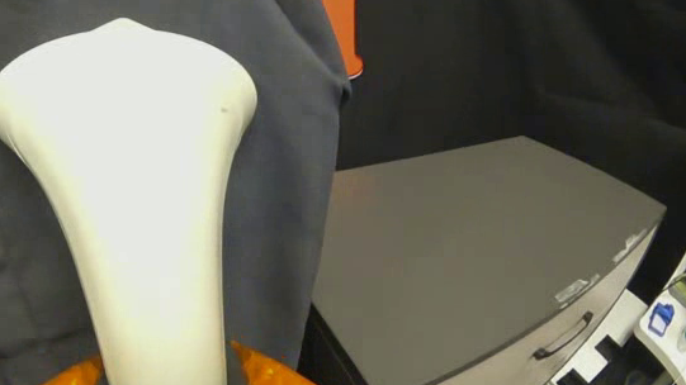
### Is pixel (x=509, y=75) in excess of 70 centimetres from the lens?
Yes.

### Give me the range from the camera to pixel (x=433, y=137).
133.5 centimetres.

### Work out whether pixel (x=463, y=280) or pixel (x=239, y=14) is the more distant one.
Pixel (x=463, y=280).

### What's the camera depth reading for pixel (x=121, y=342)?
9.8 centimetres.

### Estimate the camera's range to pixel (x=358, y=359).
24.5 centimetres.

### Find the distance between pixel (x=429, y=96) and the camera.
125.9 centimetres.

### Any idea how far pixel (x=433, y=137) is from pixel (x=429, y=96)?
15.5 centimetres.

